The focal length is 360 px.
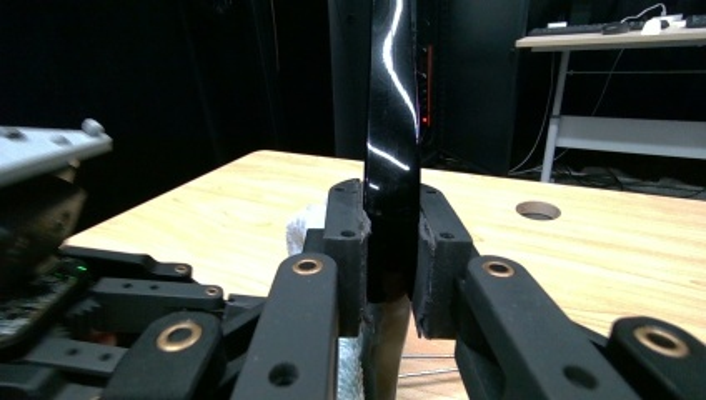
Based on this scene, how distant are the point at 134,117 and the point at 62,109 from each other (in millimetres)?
189

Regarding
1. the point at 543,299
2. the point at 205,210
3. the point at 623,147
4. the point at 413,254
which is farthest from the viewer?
the point at 623,147

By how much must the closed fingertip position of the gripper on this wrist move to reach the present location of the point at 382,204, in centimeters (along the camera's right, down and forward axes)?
(-0.1, -0.5, -2.3)

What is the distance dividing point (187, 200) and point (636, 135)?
1.758 meters

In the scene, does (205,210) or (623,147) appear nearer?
(205,210)

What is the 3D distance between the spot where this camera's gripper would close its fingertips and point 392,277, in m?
0.024

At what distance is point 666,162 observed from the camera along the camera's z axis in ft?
5.550

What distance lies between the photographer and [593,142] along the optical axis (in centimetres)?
159.9

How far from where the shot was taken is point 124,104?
1.074 m

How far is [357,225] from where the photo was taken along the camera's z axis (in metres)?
0.083

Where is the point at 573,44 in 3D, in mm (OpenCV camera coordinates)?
(740, -521, 1201)

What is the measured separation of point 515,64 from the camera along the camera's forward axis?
1439mm

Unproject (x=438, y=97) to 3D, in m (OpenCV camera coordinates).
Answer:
(0.462, -0.547, 1.934)

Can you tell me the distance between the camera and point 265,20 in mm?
1339

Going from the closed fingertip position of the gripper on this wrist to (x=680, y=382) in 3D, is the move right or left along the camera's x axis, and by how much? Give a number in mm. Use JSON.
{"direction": "right", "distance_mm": 33}

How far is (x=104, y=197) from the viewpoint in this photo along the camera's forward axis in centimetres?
106.4

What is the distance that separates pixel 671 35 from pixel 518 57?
460 millimetres

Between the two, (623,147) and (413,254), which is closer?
(413,254)

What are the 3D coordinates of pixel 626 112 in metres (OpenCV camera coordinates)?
(1.224, -0.389, 1.600)

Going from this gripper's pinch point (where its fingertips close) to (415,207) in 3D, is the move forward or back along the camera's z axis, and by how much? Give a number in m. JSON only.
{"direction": "back", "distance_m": 0.022}

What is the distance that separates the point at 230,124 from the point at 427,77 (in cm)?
105.5

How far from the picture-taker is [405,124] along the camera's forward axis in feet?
0.306

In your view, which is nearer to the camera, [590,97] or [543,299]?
[543,299]

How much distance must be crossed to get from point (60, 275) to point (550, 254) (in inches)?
15.06

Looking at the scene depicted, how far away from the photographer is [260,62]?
4.415 feet

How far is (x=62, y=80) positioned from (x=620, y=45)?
1.634m

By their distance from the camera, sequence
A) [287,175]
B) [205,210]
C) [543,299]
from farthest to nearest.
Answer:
[287,175], [205,210], [543,299]
